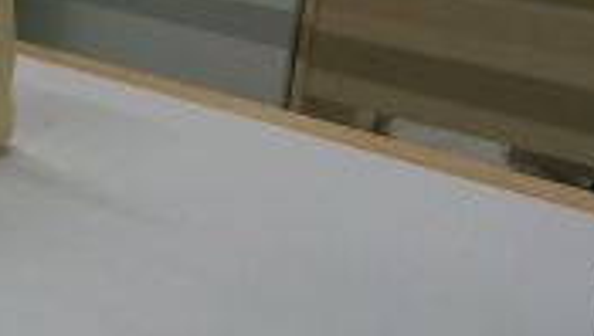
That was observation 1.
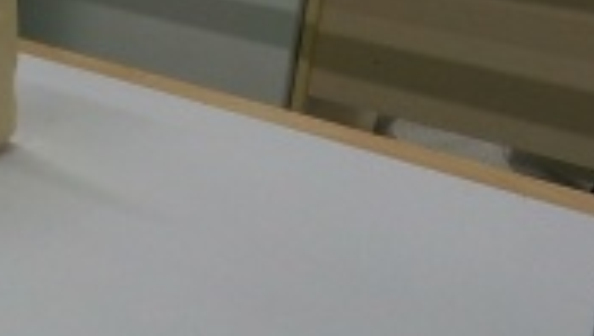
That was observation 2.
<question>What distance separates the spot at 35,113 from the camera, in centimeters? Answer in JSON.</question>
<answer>{"estimate_cm": 43.0}</answer>
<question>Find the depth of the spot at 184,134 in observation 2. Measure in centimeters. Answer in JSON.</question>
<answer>{"estimate_cm": 43.4}</answer>
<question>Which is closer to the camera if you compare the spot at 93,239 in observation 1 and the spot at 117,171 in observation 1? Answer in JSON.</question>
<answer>{"estimate": "spot at 93,239 in observation 1"}</answer>
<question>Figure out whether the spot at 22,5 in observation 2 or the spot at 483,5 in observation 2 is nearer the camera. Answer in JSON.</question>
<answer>{"estimate": "spot at 483,5 in observation 2"}</answer>
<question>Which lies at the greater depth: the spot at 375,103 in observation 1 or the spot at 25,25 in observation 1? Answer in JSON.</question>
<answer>{"estimate": "spot at 25,25 in observation 1"}</answer>
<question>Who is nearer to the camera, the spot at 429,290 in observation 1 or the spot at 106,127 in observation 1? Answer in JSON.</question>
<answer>{"estimate": "spot at 429,290 in observation 1"}</answer>
